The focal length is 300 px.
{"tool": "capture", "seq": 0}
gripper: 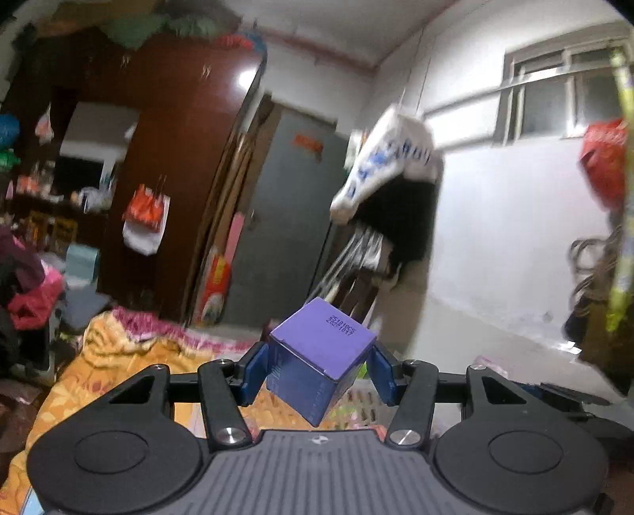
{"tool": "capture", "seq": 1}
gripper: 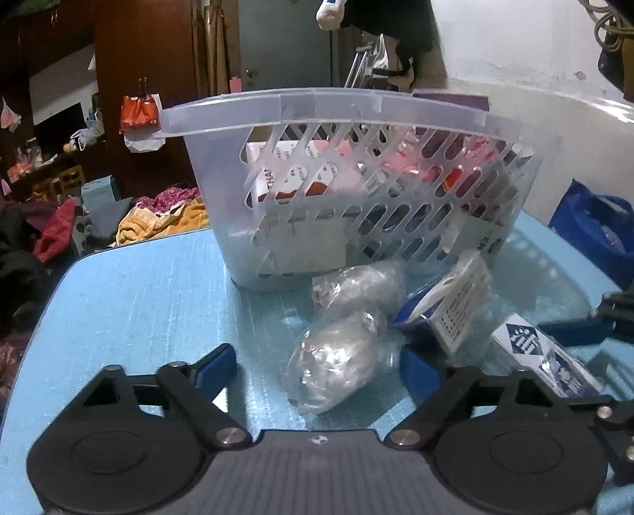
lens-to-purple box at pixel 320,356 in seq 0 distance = 129 millimeters
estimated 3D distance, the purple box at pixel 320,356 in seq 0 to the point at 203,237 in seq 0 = 2383 millimeters
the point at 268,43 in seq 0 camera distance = 2287 millimeters
